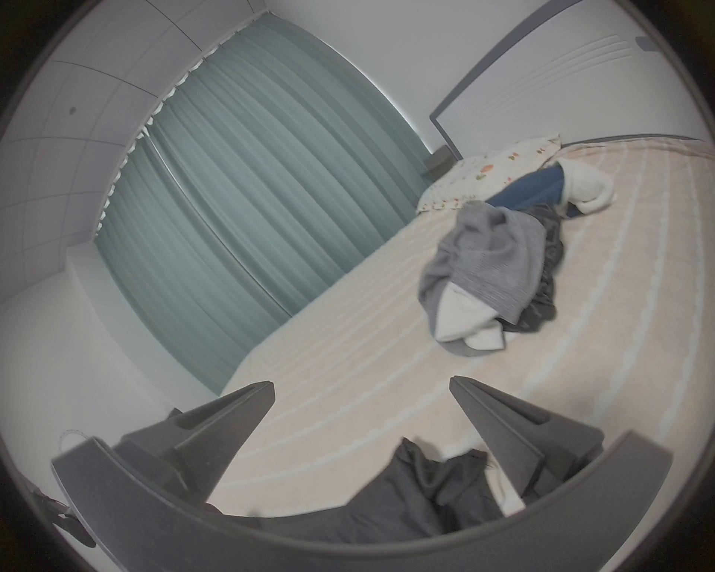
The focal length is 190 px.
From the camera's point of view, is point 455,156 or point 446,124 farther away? Point 455,156.
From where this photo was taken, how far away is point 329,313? Roughly 798 mm from the viewpoint.
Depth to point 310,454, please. Point 310,454 sits about 259 mm away.
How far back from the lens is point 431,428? Looks like 190 mm.
